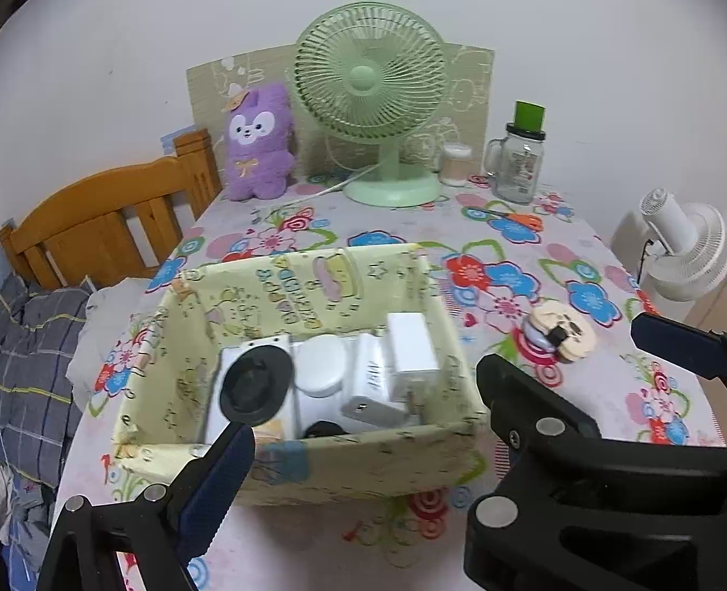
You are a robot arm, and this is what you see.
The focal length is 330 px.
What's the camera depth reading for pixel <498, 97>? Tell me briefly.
Roughly 52.7 cm from the viewpoint.

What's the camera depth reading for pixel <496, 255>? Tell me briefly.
Roughly 40.1 cm from the viewpoint.

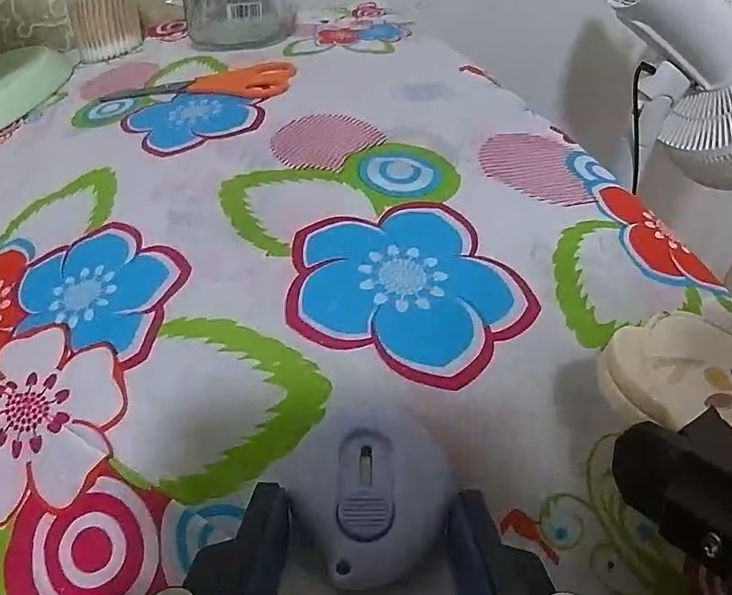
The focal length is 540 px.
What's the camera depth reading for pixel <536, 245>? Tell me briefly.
Roughly 19.5 cm from the viewpoint.

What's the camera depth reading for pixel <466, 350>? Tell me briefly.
Roughly 16.0 cm from the viewpoint.

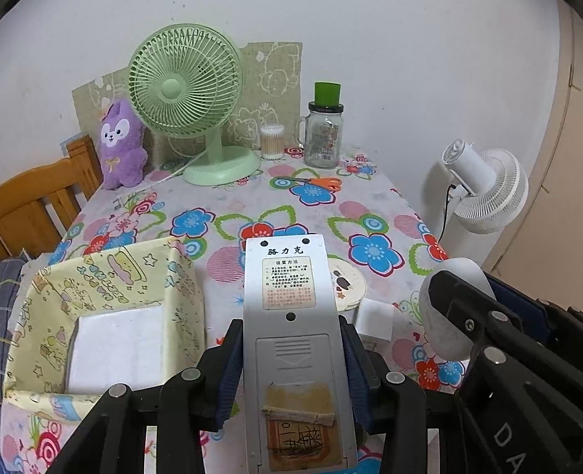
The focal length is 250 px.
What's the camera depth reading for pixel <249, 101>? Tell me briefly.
Roughly 54.9 cm from the viewpoint.

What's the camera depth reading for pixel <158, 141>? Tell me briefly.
Roughly 56.0 cm from the viewpoint.

